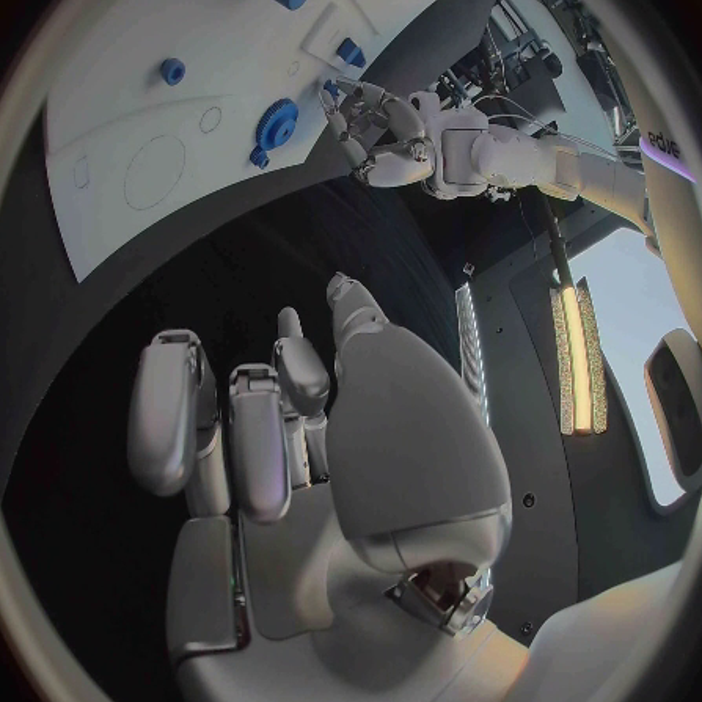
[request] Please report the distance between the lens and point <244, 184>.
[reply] ~261 millimetres
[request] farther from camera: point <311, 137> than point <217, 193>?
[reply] yes
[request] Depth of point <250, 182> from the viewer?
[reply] ~272 millimetres
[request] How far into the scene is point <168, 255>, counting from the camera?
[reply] ~217 millimetres
